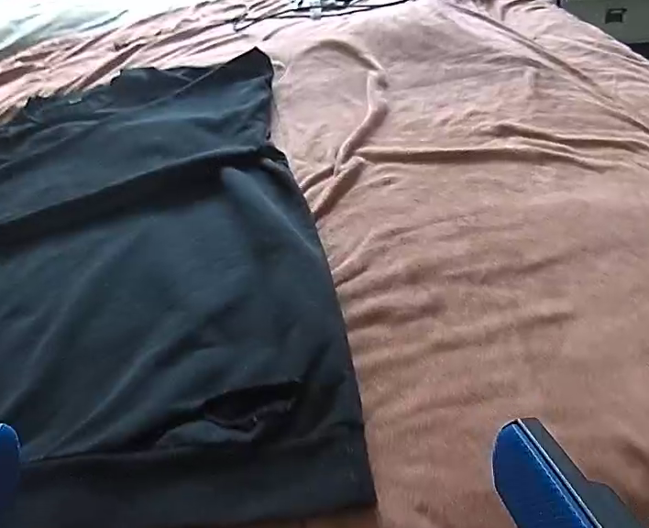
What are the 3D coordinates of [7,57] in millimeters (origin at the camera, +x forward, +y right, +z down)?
(1076, -669, -450)

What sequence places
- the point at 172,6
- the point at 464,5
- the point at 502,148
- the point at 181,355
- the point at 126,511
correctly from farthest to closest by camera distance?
the point at 172,6 > the point at 464,5 > the point at 502,148 > the point at 181,355 > the point at 126,511

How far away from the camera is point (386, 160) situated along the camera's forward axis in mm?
588

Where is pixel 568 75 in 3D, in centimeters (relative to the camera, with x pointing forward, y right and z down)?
(69.3, 32.2, -24.3)

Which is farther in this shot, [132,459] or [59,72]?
[59,72]

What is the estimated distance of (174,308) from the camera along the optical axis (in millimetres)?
458

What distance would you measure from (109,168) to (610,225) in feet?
1.764

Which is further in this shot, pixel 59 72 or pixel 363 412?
pixel 59 72

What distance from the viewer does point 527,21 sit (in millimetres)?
856

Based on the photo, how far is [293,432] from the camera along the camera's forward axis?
350mm

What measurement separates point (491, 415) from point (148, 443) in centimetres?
21.8

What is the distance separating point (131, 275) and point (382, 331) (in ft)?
0.753

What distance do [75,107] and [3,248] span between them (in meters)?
0.316

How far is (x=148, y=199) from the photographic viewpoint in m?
0.592

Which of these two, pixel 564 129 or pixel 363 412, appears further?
pixel 564 129

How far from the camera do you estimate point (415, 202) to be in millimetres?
530

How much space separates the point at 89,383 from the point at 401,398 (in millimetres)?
227

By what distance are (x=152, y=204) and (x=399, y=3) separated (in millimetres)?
584

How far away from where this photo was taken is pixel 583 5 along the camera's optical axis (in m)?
1.441

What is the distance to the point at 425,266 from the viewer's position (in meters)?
0.465

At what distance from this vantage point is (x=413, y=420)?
1.181 ft

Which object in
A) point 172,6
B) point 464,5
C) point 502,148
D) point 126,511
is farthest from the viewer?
point 172,6

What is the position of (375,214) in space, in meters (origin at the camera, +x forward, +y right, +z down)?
(0.523, 0.045, -0.043)
